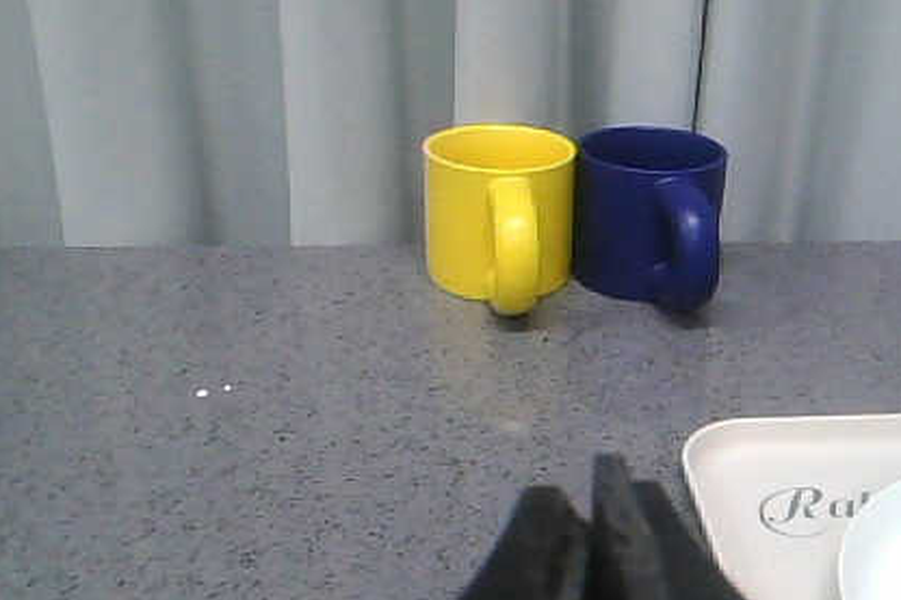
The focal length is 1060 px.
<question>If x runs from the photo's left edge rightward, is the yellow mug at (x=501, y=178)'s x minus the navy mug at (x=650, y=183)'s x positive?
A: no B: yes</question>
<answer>A: no</answer>
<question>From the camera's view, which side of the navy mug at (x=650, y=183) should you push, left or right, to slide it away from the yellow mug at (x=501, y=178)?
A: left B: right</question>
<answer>A: left</answer>
